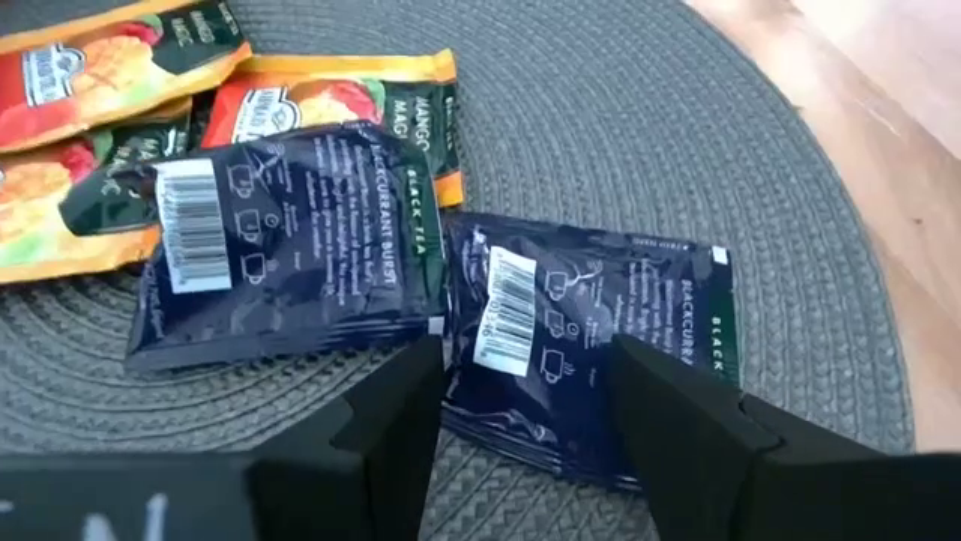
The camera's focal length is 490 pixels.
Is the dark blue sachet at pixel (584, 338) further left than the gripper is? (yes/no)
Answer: no
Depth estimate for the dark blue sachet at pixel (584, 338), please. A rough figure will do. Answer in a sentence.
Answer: That's 4 inches.
